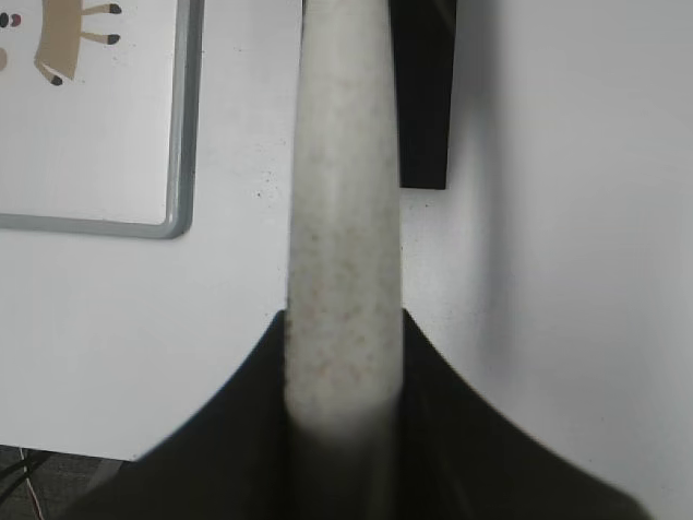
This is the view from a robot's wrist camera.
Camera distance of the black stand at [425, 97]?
Around 10.4 inches

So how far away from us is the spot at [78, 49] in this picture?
Around 11.2 inches

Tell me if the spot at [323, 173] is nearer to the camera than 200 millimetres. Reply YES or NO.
YES

